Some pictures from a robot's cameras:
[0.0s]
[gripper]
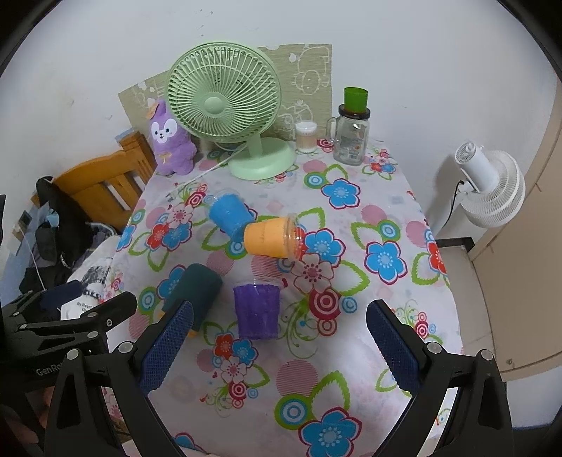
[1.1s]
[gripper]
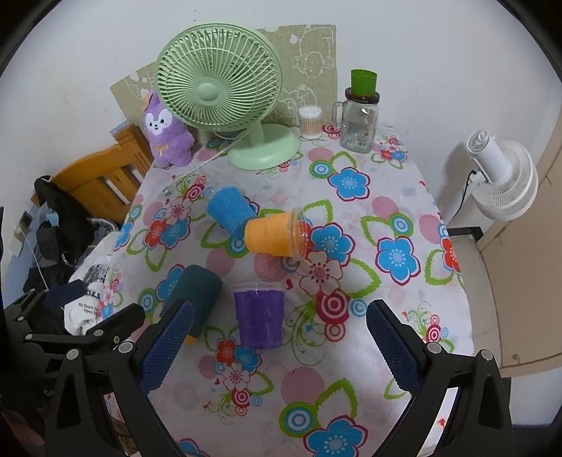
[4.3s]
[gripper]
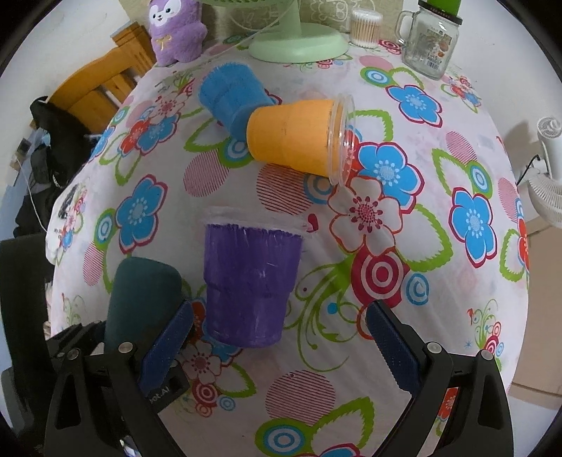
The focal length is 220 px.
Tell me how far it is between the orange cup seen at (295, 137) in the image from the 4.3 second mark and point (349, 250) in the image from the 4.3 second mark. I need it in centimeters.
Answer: Roughly 9.9 cm in a straight line.
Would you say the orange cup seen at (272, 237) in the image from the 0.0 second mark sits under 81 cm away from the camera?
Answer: yes
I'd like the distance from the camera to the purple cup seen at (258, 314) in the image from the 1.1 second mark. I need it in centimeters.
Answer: 24.1 cm.
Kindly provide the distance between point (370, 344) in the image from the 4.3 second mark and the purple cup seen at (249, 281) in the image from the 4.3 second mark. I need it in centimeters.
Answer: approx 11.5 cm
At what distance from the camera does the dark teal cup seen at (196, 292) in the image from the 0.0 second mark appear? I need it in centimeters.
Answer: Around 30.0 cm.
